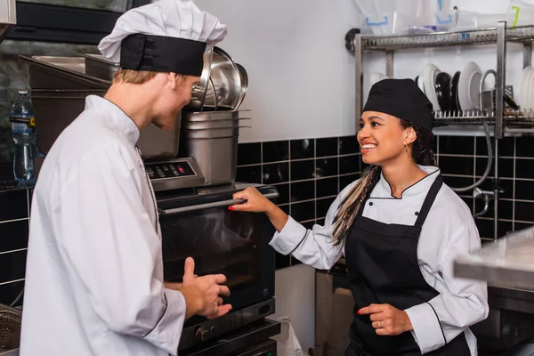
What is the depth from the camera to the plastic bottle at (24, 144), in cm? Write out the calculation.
Opposite edges: (20, 90), (26, 186)
Real size across the line of sight ≈ 34.4 cm
Apparent size = √((26 - 20)² + (186 - 90)²) = 96 px
Focal length ≈ 680 px
Distance = focal length · real size / apparent size = 680 · 34.4 / 96 = 243.7 cm
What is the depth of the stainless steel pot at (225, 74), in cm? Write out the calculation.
Opposite edges: (220, 48), (230, 108)
Real size across the line of sight ≈ 22.6 cm
Apparent size = √((230 - 220)² + (108 - 48)²) = 61 px
Distance = focal length · real size / apparent size = 680 · 22.6 / 61 = 251.9 cm
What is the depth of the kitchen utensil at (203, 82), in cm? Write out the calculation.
Opposite edges: (211, 46), (194, 108)
Real size across the line of sight ≈ 22.5 cm
Apparent size = √((211 - 194)² + (108 - 46)²) = 64 px
Distance = focal length · real size / apparent size = 680 · 22.5 / 64 = 239.1 cm
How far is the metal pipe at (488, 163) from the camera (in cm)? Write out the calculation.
Opposite edges: (487, 121), (454, 191)
Real size across the line of sight ≈ 38.6 cm
Apparent size = √((487 - 454)² + (191 - 121)²) = 77 px
Distance = focal length · real size / apparent size = 680 · 38.6 / 77 = 340.9 cm
